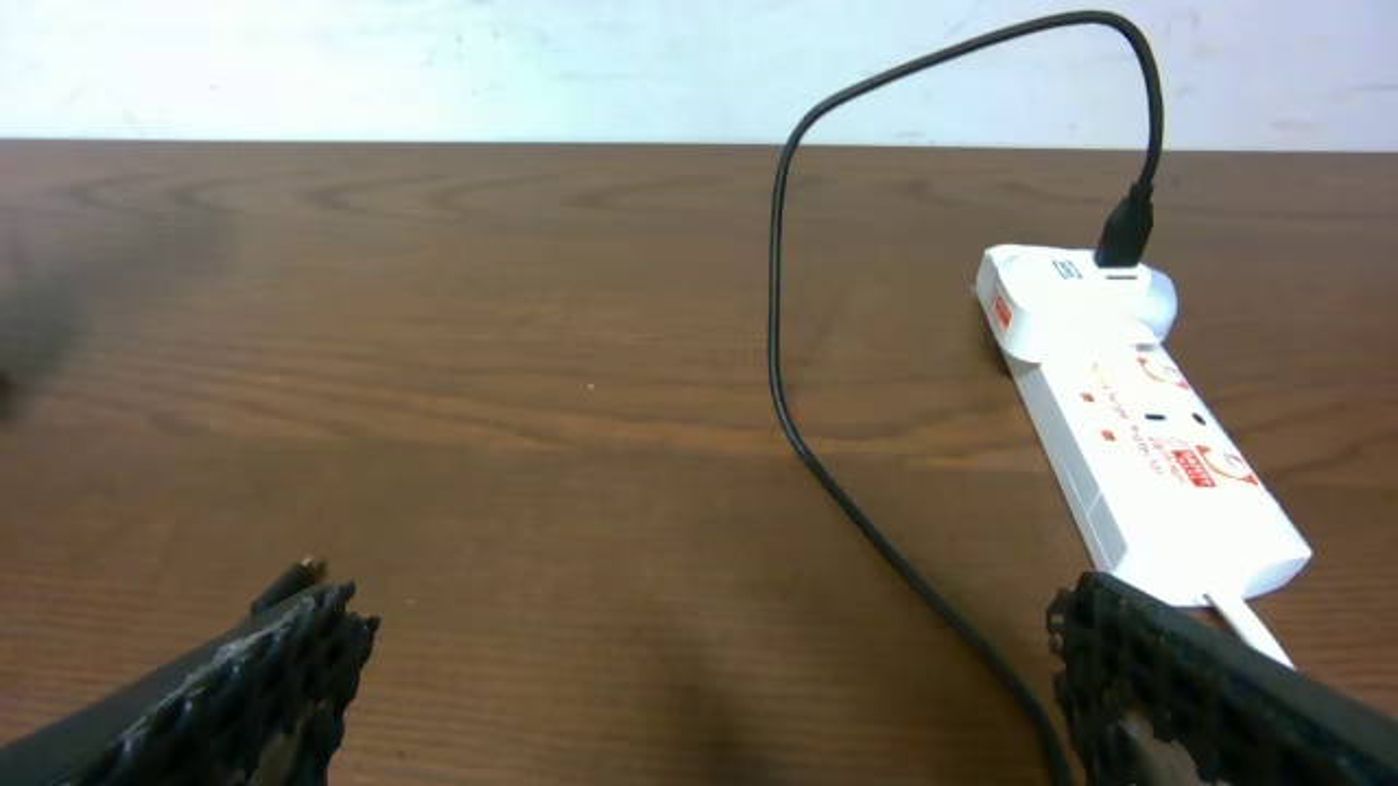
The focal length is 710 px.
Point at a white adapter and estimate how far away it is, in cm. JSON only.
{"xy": [1187, 527], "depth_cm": 23.5}
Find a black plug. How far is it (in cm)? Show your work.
Position in the image: (1128, 228)
Opposite edges: (1114, 267), (1142, 184)
Size in the image = √((1142 - 1114)² + (267 - 184)²) = 88 px
Physical size ≈ 3.4 cm
Depth = focal length · physical size / size in the image = 710 · 3.4 / 88 = 27.4 cm
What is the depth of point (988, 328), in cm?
36.4
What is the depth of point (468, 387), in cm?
33.9
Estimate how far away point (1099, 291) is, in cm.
28.9
